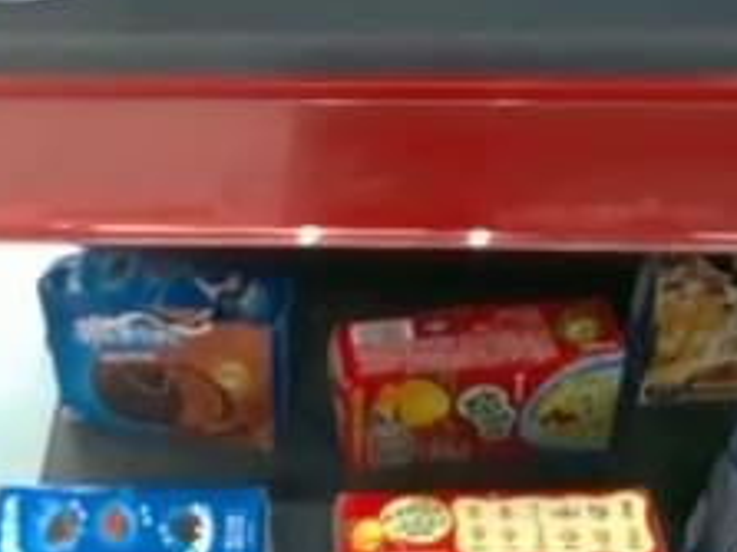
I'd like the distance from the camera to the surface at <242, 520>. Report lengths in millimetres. 503 mm
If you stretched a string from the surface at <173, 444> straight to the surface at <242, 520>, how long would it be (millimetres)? 131 mm
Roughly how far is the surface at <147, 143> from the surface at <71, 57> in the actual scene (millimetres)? 26 mm
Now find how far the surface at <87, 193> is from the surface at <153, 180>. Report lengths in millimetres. 17 mm
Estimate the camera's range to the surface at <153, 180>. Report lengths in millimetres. 248 mm
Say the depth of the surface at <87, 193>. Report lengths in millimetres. 250 mm
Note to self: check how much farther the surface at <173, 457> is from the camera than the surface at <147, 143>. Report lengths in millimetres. 370 mm
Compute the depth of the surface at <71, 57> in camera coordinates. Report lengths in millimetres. 240 mm
